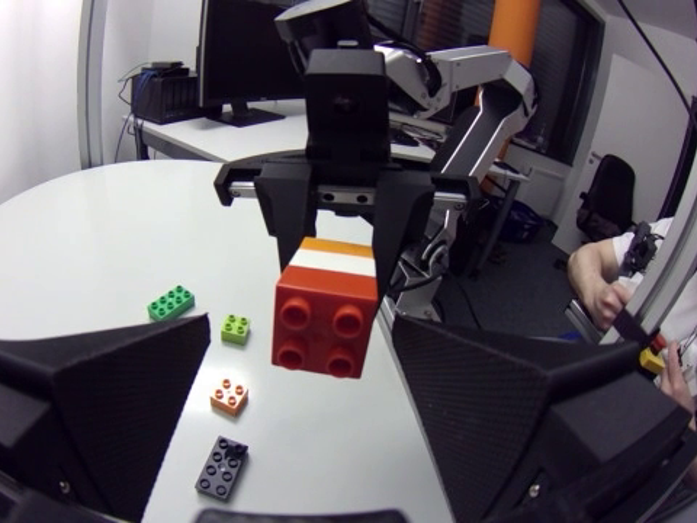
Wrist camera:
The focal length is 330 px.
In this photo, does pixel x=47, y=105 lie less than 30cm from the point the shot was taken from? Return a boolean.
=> False
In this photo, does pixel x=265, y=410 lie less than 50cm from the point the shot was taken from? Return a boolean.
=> True
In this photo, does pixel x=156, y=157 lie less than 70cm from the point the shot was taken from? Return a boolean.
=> False
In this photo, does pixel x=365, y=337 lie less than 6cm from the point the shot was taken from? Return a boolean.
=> False
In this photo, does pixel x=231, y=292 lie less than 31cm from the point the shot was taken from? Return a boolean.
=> False
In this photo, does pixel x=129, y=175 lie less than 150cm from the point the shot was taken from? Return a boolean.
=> True
